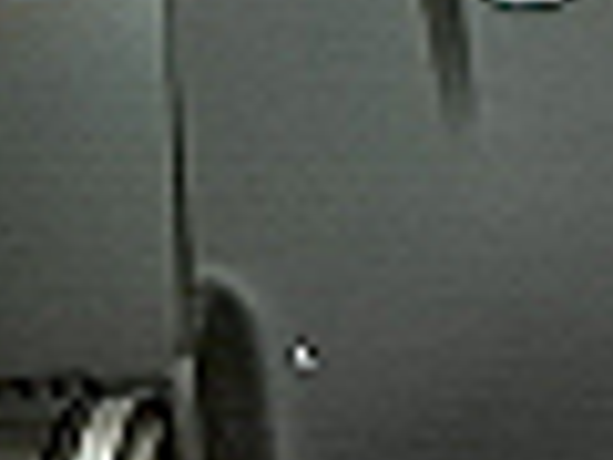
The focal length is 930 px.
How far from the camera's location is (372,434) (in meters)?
0.419

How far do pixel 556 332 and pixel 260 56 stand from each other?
181 mm

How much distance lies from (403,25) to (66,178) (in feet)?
0.638

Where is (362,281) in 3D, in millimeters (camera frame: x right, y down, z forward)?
(23, 22, 424)

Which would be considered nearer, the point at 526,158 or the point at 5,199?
the point at 526,158

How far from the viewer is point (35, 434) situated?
35.3cm

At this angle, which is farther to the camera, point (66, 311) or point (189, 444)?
point (66, 311)

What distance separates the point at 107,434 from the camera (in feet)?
1.149

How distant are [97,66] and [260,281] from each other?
0.531 ft

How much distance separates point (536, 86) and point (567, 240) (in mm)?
68

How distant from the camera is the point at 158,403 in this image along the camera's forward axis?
37.7 cm

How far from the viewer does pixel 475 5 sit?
1.419 ft

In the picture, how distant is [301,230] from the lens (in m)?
0.431

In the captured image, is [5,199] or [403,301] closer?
[403,301]

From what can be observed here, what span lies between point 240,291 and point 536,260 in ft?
0.420

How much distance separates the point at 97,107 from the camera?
493 mm

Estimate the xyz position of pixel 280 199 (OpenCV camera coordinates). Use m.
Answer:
(-0.013, -0.014, 0.434)

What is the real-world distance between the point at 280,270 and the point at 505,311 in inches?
3.81

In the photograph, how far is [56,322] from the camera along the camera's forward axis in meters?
0.471

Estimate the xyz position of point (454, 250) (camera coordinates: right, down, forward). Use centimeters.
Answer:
(6.2, 0.8, 42.1)

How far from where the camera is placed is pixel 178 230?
1.529 feet
